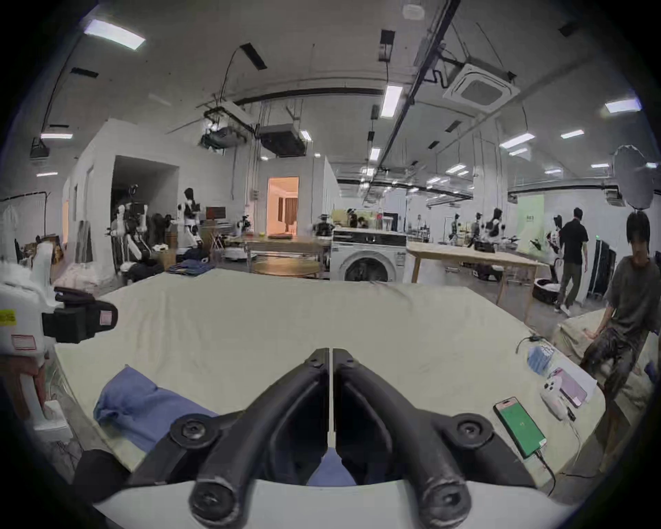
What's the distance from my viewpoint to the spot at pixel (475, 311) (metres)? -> 0.72 metres.
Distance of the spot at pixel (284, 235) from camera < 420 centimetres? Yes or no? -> Yes.
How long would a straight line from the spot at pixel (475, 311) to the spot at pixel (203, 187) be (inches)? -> 245 inches.
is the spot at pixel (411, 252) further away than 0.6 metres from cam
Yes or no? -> Yes.
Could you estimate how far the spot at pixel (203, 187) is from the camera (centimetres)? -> 455 centimetres.
